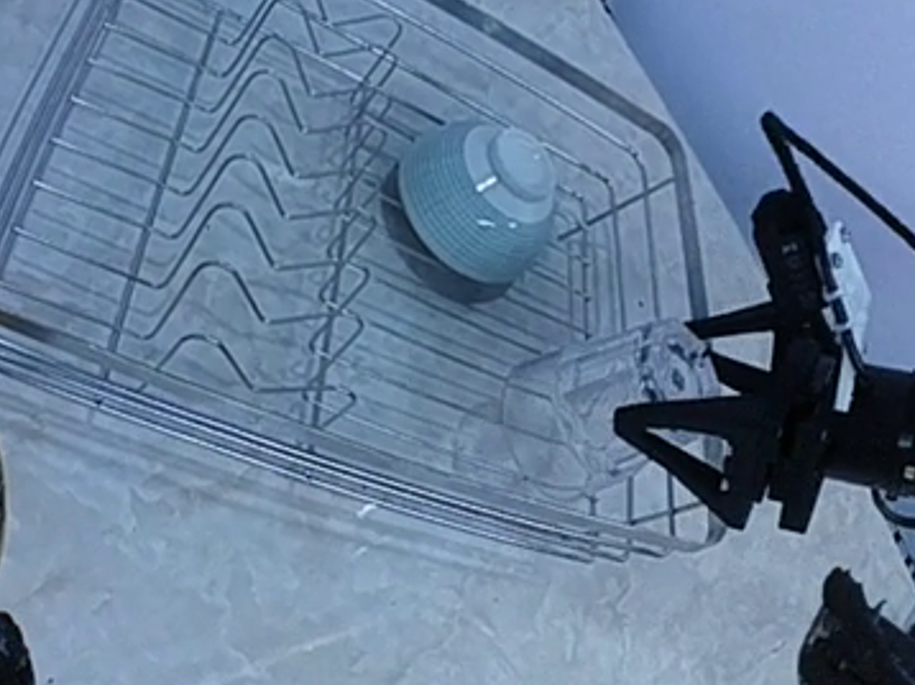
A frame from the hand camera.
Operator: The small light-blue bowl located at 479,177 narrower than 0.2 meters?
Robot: Yes
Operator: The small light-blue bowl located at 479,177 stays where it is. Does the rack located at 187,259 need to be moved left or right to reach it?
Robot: Right
